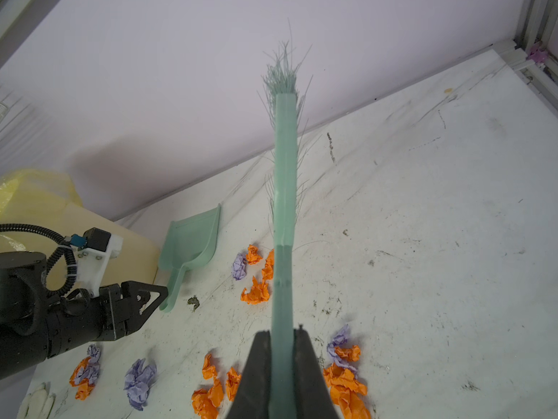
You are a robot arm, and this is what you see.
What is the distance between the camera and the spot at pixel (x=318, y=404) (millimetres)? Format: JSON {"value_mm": 62}
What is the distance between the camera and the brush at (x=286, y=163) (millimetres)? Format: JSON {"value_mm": 102}
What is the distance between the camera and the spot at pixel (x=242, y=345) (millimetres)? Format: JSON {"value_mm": 376}
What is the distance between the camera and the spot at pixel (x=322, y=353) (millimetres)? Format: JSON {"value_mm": 317}
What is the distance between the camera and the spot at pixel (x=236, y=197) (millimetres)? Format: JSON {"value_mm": 521}
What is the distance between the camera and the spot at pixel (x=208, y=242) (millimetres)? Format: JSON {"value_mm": 467}
